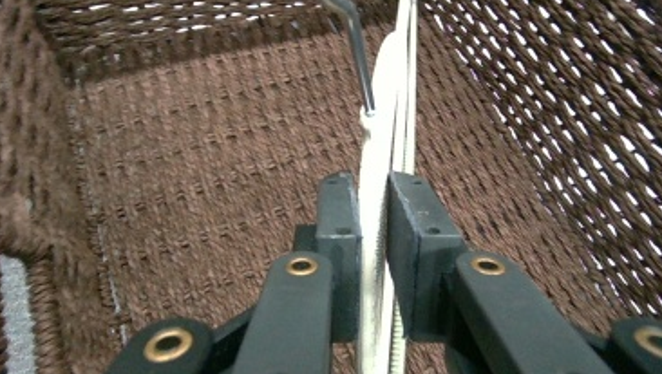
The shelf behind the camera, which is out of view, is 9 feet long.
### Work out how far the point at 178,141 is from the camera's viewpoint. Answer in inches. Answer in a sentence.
The depth of the point at 178,141 is 8.8 inches.

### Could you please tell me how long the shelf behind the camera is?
The shelf behind the camera is 9 feet long.

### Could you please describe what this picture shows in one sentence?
A dark two-fingered gripper is closed around a long, thin white item with a metal hook near its top, above a brown woven basket.

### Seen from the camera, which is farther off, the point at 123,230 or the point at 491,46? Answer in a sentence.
Depth comparison of the point at 123,230 and the point at 491,46: the farther is the point at 491,46.

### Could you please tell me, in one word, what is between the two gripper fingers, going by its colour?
White

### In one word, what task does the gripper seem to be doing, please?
Grasping

